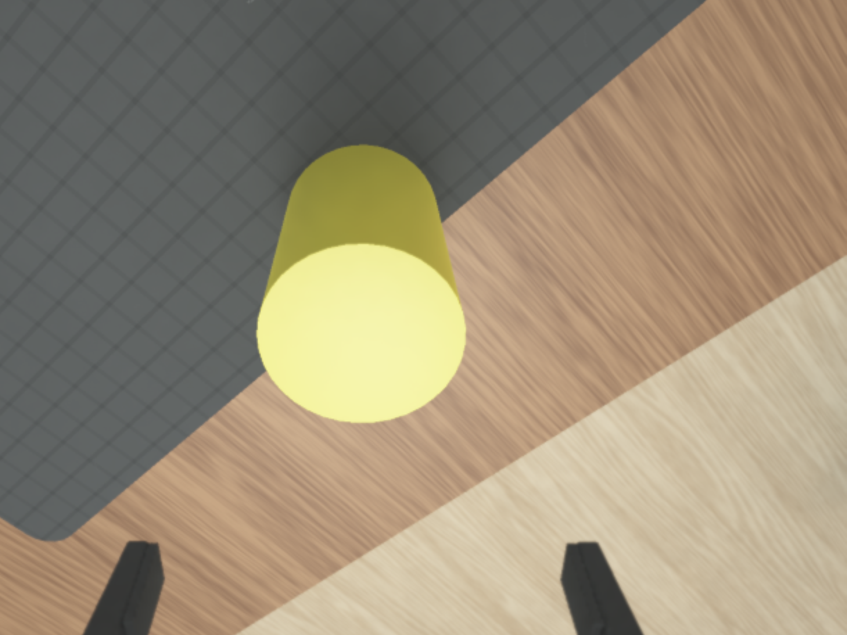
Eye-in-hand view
Determine the left-right offset of point column 286, row 20 from the fingertips.
a: left 1.0 in
b: right 1.0 in
a
To point my fingers straight at the cylinder @ column 362, row 290, up or down in my image?
a: down
b: up
b
Across and up/down, how far is point column 100, row 56 from where the TCP is pointing?
a: left 3.6 in, then up 2.4 in
b: left 3.6 in, then down 2.4 in
c: right 3.6 in, then down 2.4 in
d: right 3.6 in, then up 2.4 in
a
Would moving the gripper 4.5 in in its pointing direction leave it still before the cylinder @ column 362, row 290?
a: Yes
b: No
b
